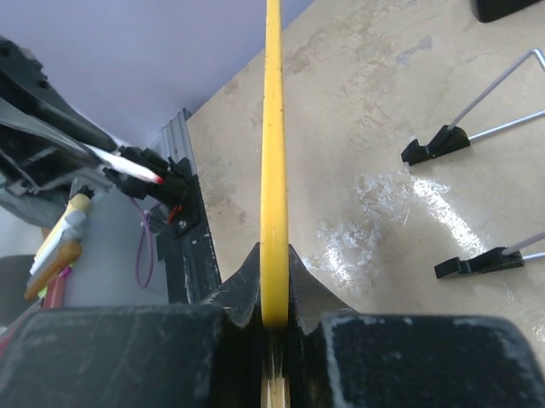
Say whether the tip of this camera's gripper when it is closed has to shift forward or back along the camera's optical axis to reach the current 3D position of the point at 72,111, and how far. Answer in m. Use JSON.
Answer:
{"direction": "forward", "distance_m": 0.094}

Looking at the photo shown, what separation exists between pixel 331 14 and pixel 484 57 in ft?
1.153

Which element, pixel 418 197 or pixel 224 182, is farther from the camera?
pixel 224 182

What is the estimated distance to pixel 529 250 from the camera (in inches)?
12.11

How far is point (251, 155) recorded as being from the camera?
62.0cm

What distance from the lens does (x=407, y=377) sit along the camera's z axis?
0.030 metres

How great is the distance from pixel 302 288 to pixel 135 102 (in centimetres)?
85.9

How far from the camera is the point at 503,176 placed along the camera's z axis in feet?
1.144

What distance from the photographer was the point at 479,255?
0.996 ft

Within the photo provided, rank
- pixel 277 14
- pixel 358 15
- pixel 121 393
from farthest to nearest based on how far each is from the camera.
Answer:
pixel 358 15, pixel 277 14, pixel 121 393

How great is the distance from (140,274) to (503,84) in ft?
2.149

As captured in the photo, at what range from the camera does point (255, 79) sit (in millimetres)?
733

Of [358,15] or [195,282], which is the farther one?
[358,15]

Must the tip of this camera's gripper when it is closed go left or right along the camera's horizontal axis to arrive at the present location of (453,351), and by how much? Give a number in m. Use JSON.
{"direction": "right", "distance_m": 0.018}

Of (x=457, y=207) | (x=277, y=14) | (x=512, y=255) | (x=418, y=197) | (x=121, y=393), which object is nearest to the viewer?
(x=121, y=393)

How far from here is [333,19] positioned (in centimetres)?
65.7

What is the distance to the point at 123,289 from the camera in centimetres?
66.0

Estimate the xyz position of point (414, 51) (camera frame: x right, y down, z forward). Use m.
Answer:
(0.202, -0.237, 0.497)

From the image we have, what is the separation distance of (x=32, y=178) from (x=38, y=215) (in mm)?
1974

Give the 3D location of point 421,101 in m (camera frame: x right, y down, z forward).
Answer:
(0.192, -0.146, 0.451)

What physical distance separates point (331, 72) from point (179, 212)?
38.8cm

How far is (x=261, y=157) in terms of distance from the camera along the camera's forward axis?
0.602 metres

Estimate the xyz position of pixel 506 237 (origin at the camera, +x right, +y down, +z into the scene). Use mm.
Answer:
(221, 28, 323)

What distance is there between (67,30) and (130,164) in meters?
0.649

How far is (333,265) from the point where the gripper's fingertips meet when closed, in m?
0.285

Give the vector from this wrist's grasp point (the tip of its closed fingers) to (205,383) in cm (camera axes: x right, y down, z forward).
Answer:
(-0.6, 0.0, -11.6)

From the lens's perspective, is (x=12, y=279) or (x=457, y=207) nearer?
(x=457, y=207)
